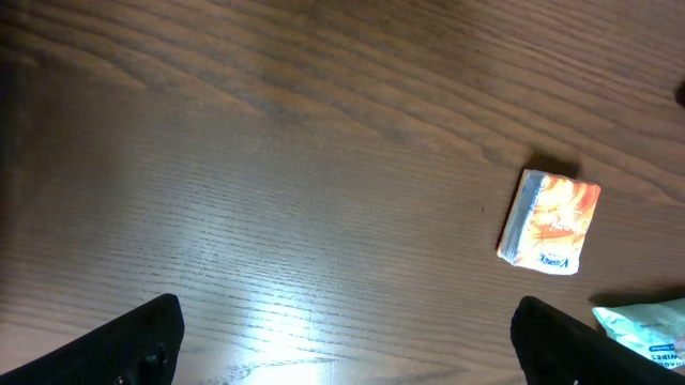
Input: how far is the small orange pack in front of gripper along the direction its pointing
Give it in metres. Roughly is fine. Just the number.
Output: 0.15
Input: Determine the left-right offset of the small orange pack from the fingertips. Give it in metres. Roughly is fine. Just the number. Positive means right.
Output: 0.15
